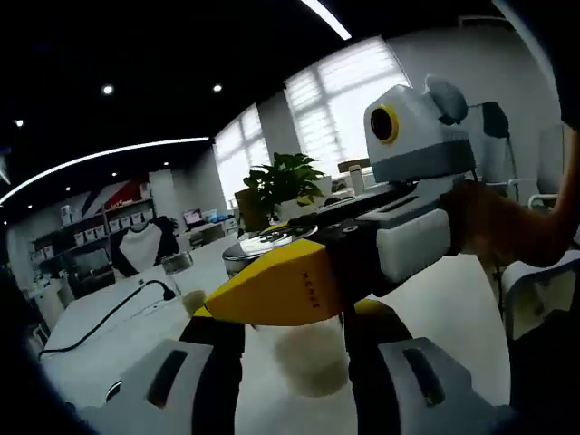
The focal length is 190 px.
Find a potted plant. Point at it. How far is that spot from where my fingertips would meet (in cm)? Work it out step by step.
Where the fingertips would meet: at (292, 288), depth ≈ 12.4 cm
Potted plant: at (278, 183), depth ≈ 88.2 cm
Forward = object depth − fingertip depth = 88.2 − 12.4 = 75.8 cm
Right of the fingertips ≈ -7.7 cm
Down from the fingertips ≈ -20.0 cm
Distance = √(forward² + right² + down²) = √(75.8² + (-7.7)² + (-20.0)²) = 78.8 cm
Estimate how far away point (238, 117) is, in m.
3.290
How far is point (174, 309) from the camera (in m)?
0.309
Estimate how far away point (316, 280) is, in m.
0.057
